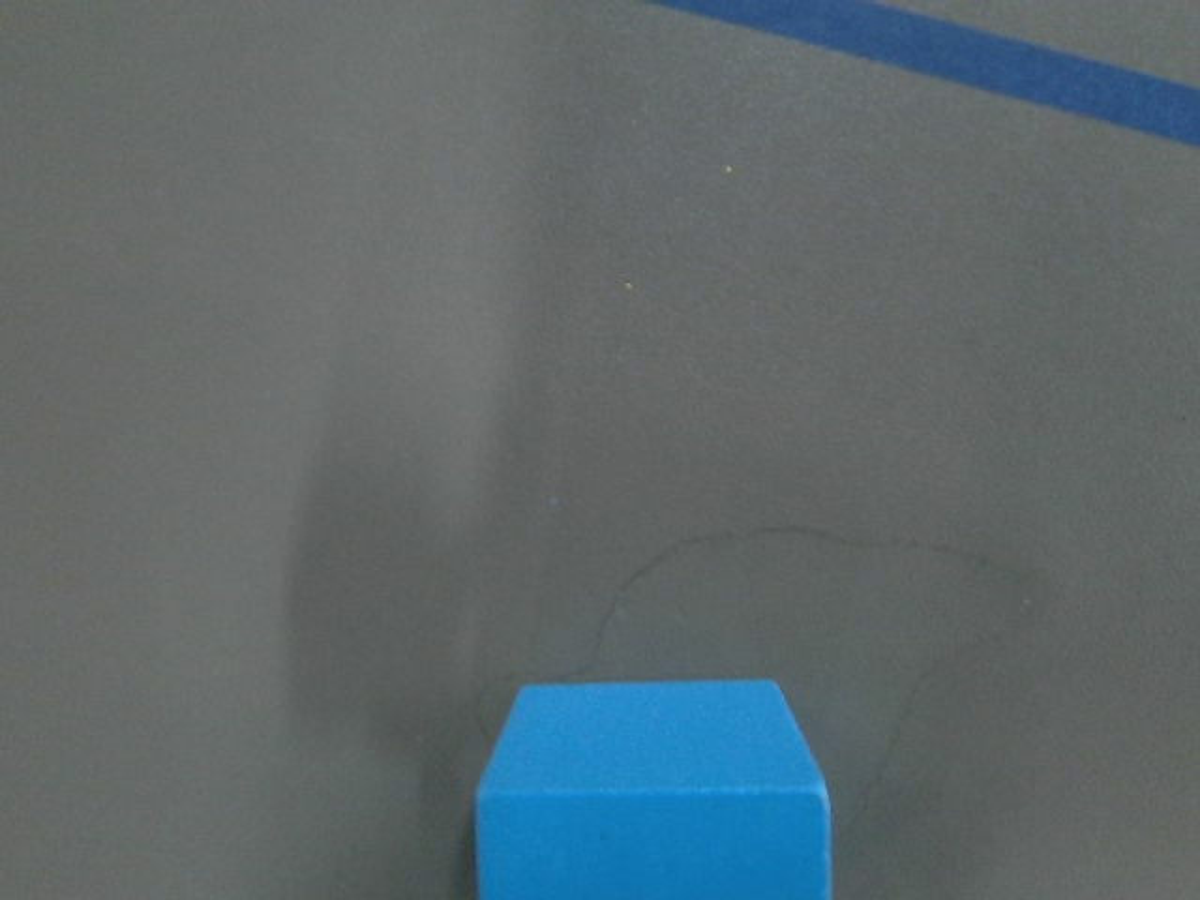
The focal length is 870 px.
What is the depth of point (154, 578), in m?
0.175
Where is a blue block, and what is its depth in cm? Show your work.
Location: (668, 788)
Edges: (479, 790), (825, 790)
Size in pixels = 825 - 479 = 346 px
Physical size ≈ 5.0 cm
Depth = focal length * physical size / size in pixels = 870 * 5.0 / 346 = 12.6 cm
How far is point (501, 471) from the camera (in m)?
0.172
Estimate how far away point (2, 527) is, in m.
0.176
